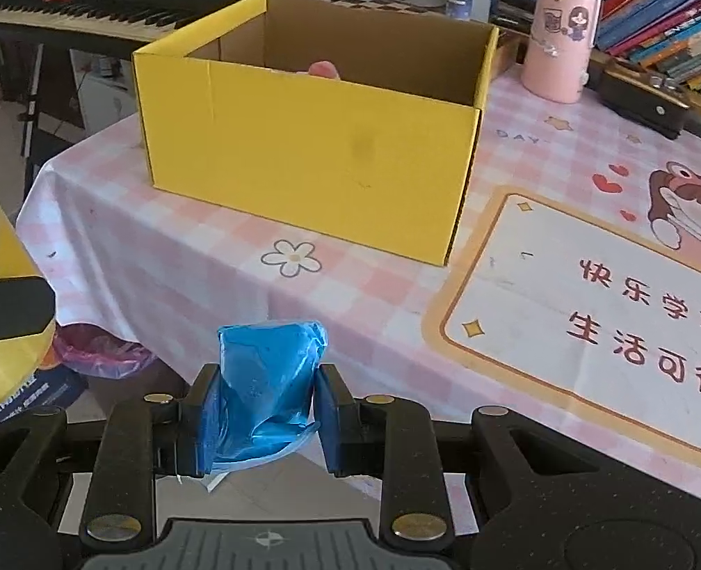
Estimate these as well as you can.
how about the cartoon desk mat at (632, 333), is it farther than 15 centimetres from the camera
Yes
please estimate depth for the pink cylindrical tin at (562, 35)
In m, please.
0.547 metres
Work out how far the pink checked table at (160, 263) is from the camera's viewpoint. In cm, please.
38.2 centimetres
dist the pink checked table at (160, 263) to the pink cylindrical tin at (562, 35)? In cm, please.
52.9 centimetres
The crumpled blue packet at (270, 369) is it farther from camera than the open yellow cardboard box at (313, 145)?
No
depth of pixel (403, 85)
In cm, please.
48.3 centimetres
